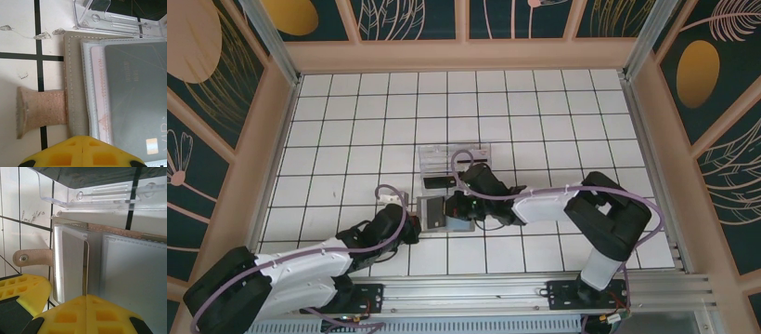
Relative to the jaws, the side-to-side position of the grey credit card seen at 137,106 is 0.04 meters right.
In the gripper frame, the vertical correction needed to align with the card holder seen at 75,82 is 0.03 meters up.
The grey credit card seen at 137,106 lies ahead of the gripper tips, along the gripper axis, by 0.02 meters.
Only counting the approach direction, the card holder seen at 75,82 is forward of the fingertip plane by 0.03 meters.
